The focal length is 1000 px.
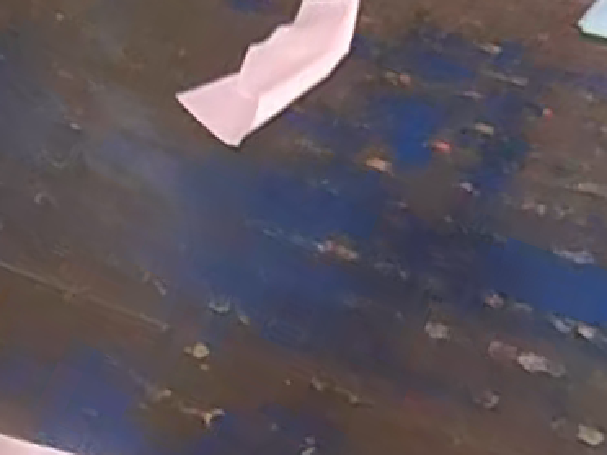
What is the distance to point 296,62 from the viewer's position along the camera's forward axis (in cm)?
109.9

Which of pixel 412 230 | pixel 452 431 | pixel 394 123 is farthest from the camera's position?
pixel 394 123

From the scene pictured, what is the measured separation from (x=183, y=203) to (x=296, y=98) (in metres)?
0.204

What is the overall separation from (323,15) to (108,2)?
0.864 feet

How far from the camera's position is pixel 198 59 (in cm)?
109.2

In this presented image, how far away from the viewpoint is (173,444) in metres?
0.716

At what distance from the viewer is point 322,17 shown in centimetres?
117.7

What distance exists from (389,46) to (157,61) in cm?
26.5

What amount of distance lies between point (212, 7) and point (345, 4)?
0.523 feet

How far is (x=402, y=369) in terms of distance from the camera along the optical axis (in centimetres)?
77.5

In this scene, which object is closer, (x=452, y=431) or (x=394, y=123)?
(x=452, y=431)

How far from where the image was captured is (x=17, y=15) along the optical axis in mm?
1185

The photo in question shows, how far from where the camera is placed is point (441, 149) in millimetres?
994

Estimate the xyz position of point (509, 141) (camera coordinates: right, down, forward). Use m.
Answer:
(0.208, -0.088, 1.013)

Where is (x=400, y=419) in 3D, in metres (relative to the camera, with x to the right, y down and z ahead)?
(0.070, 0.139, 0.737)

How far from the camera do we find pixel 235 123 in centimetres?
99.7

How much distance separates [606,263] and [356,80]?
349 mm

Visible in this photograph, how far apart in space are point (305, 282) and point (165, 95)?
12.01 inches

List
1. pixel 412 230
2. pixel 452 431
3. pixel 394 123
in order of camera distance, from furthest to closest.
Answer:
pixel 394 123
pixel 412 230
pixel 452 431

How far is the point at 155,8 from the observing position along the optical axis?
1187mm

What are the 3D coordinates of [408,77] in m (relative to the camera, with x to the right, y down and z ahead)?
(0.115, -0.165, 1.093)
